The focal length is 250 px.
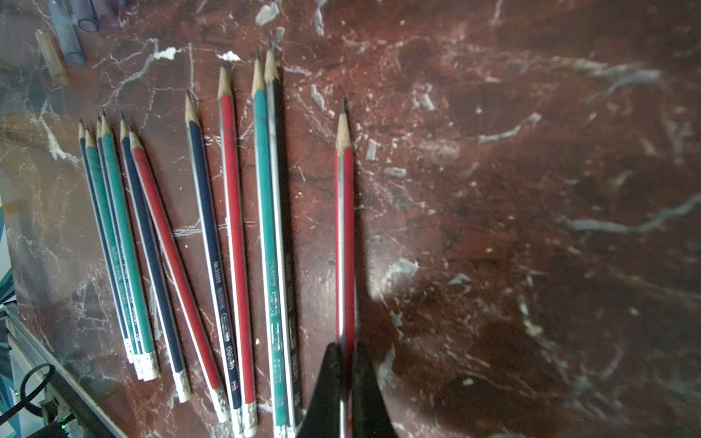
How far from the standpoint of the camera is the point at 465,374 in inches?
3.40

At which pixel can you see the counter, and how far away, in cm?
(531, 227), 7.3 cm

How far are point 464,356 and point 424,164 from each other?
0.208 feet

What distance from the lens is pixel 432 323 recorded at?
0.089m

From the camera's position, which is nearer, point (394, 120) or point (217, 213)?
point (394, 120)

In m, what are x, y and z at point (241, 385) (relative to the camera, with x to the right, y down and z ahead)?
(-0.057, 0.088, 0.136)

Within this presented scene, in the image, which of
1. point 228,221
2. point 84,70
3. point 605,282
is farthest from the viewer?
point 84,70

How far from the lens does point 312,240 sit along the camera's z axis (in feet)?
0.360

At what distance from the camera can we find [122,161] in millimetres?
179

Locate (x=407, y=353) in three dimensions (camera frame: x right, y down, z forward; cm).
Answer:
(2.4, 5.0, 9.5)

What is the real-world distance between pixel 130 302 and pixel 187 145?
0.418 feet

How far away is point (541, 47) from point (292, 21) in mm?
89

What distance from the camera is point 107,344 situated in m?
0.230

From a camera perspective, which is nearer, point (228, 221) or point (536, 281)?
point (536, 281)

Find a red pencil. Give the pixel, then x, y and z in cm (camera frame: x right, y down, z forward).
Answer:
(344, 227), at (0.0, 0.4, 9.4)

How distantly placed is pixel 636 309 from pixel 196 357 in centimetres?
21.2

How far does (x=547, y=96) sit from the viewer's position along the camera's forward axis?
0.222 feet

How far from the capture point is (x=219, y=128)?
129 millimetres

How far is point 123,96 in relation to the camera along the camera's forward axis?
0.168m

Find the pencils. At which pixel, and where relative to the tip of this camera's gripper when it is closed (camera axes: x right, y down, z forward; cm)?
(235, 246), offset (-5.7, -3.6, 3.2)
